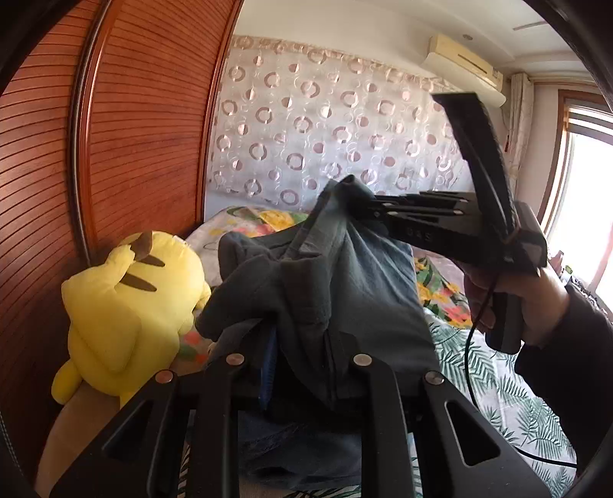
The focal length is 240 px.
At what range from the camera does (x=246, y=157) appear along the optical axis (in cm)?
177.2

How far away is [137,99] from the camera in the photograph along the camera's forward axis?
1.320 ft

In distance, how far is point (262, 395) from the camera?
65 mm

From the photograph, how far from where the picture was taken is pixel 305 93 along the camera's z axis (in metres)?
1.504

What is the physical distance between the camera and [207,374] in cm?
6.8

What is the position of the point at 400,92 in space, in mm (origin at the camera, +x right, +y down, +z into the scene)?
(803, -1331, 1431)

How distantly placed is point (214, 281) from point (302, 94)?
160.6cm

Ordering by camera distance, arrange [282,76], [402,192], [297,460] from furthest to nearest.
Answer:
1. [402,192]
2. [282,76]
3. [297,460]

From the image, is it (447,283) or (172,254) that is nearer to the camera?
(172,254)

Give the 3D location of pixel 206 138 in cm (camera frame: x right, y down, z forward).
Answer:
(-42.6, -54.3, 91.4)

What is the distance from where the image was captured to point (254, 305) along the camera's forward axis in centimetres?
10.5

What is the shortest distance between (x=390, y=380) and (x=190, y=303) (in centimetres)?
48.6

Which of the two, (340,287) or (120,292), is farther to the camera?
(120,292)

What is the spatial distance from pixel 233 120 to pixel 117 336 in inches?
72.63

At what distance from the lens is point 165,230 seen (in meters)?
0.782

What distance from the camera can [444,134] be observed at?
153.4 centimetres

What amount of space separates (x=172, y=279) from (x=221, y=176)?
1.662 metres
